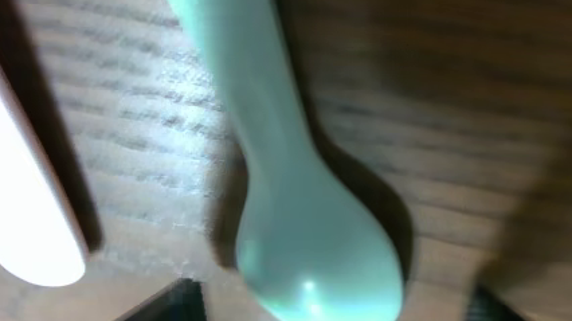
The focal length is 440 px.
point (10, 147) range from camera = 8.7 centimeters
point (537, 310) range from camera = 9.5 centimeters
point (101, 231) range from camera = 10.7 centimeters
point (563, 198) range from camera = 7.6 centimeters
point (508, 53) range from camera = 6.3 centimeters
